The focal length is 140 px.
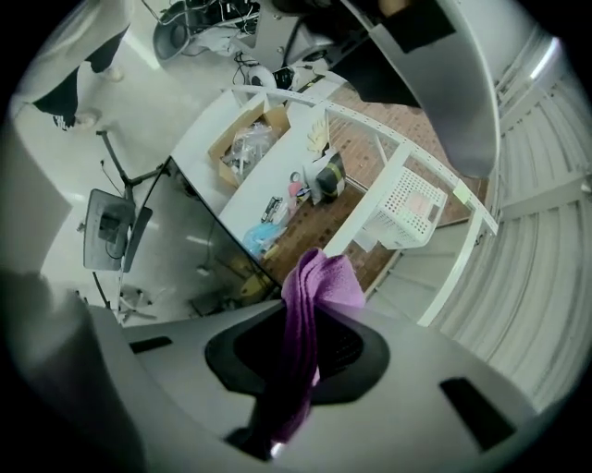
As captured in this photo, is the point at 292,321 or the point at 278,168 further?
the point at 278,168

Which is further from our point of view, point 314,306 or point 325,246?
point 325,246

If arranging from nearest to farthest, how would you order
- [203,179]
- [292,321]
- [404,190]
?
[292,321], [404,190], [203,179]

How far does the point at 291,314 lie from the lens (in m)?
0.09

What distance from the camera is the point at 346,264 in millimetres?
126

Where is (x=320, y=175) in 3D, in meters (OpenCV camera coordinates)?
(0.127, -0.345, 0.781)

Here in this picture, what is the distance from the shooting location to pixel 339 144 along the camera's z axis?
1.18 metres

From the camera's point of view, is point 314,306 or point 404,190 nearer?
point 314,306

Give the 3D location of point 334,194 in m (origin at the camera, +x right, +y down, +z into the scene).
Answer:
(0.235, -0.266, 0.890)

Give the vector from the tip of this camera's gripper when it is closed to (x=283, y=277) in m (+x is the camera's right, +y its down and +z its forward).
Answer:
(-0.122, 0.312, 1.049)

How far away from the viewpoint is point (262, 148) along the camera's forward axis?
2.240ft

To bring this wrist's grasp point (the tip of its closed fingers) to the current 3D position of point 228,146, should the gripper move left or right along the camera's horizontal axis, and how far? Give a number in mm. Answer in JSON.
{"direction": "left", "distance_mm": 338}

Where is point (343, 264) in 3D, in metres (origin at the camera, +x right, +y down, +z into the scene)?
(0.042, 0.028, 0.126)

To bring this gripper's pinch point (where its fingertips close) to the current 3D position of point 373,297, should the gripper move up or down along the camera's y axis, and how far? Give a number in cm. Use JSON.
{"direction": "down", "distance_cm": 37.5}

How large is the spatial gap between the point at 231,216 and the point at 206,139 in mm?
541

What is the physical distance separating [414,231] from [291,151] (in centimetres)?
60.2

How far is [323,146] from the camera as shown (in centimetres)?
72.2

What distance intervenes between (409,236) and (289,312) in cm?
52.7

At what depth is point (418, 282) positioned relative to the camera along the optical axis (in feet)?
1.73

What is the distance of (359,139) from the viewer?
114.0 cm

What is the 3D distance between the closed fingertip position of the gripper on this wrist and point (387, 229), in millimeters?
557

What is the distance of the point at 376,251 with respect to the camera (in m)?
1.00

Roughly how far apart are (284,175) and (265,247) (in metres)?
0.42

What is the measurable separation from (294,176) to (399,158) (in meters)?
0.50

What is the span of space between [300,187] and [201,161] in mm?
618

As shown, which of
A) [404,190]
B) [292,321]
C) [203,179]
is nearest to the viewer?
[292,321]

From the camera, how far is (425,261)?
0.58m
